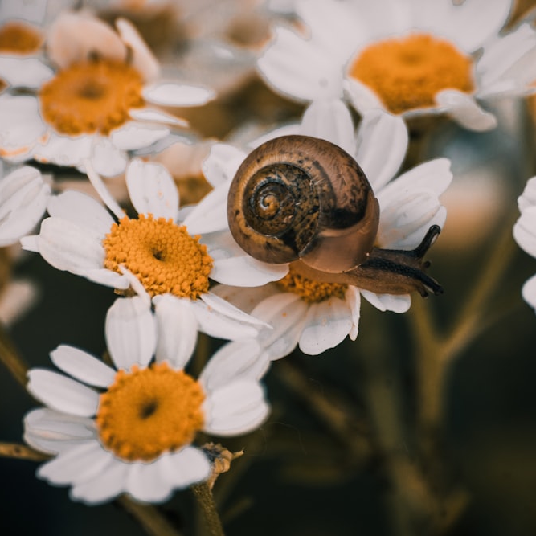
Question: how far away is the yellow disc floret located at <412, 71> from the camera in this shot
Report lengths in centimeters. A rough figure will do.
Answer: 11 cm.

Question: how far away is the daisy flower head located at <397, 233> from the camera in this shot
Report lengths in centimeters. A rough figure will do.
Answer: 10 cm.

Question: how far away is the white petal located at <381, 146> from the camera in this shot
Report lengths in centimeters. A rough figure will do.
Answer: 10 cm.

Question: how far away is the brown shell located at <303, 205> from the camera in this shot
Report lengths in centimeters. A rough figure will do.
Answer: 9 cm.

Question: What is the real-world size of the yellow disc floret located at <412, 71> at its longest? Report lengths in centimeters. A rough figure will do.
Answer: It's 1 cm long.

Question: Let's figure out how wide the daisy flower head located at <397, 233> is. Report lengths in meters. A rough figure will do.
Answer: Probably around 0.02 m.

